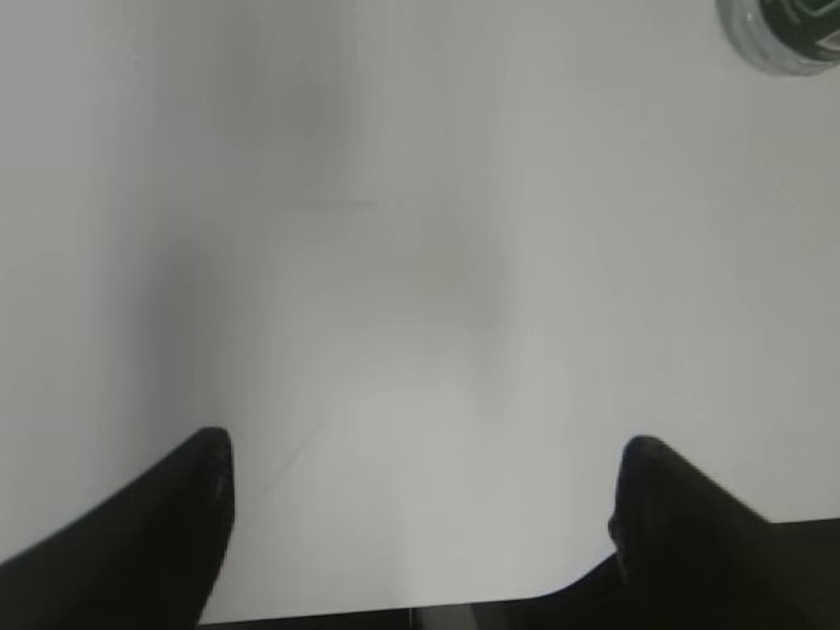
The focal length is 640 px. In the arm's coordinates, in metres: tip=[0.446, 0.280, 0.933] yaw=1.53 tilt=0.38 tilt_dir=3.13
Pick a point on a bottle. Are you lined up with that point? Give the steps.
Bottle: at (782, 36)
Where the gripper would land: (431, 371)
Error right in the image ≈ 0.134 m
Error up in the image ≈ 0.132 m
Image right, in the arm's axes = (cos(yaw), sin(yaw)) = (cos(1.53), sin(1.53)) = (0.041, 0.999)
Image up, in the arm's axes = (-sin(yaw), cos(yaw)) = (-0.999, 0.041)
Move = error right × image right + error up × image up = 0.134 × (0.041, 0.999) + 0.132 × (-0.999, 0.041) = (-0.126, 0.139) m
Goal = tip + move = (0.446, 0.280) + (-0.126, 0.139) = (0.320, 0.419) m
Distance to move = √((-0.126)² + 0.139²) = 0.188 m
Lined up (within 0.02 m)? 0.188 ≥ 0.02, so no
